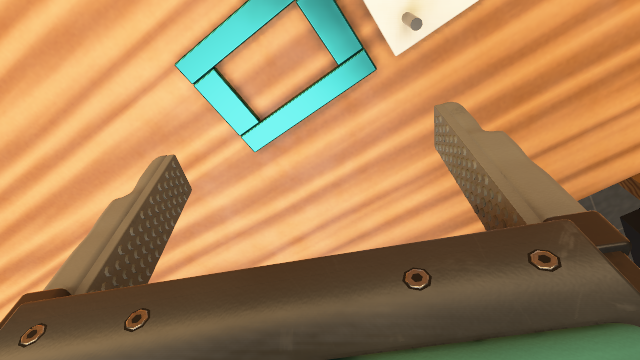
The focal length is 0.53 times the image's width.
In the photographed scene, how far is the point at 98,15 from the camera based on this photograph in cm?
32.2

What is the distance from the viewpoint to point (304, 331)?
5.5cm

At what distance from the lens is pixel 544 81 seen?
1.167 ft

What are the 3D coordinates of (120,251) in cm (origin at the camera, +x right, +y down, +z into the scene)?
(-6.1, 2.2, 10.6)

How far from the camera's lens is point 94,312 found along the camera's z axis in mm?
66

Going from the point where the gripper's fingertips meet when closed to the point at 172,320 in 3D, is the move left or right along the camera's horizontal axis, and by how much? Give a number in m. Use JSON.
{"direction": "left", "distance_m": 0.020}

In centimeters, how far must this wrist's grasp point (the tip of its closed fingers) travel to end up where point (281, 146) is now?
24.7

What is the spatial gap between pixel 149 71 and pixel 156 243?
0.283m

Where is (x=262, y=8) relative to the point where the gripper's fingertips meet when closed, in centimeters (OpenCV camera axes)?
(-4.5, -14.1, 16.0)

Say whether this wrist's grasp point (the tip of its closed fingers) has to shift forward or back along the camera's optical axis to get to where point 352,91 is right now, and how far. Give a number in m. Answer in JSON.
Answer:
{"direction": "forward", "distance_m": 0.209}

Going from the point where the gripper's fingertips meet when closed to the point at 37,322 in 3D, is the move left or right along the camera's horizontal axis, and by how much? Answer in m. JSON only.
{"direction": "left", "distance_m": 0.048}

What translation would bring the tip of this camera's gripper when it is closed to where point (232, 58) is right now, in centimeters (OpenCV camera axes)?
(-8.0, -10.7, 19.1)

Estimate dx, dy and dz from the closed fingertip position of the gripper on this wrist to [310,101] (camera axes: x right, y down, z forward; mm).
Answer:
(-3, -68, 206)

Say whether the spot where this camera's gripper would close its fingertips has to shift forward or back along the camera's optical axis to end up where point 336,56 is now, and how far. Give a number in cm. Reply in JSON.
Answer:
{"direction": "forward", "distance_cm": 18.2}

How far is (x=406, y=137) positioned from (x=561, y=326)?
352 mm

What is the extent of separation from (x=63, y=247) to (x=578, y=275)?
22.95 inches

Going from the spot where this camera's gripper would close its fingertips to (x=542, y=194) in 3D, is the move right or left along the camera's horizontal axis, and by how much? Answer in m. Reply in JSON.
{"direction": "right", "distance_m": 0.062}

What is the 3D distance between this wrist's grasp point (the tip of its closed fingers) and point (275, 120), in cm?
22.7

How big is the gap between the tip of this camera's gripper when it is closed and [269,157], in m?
0.256

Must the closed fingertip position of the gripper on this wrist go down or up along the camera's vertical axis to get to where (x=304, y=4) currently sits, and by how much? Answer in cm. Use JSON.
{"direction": "up", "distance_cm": 14.3}
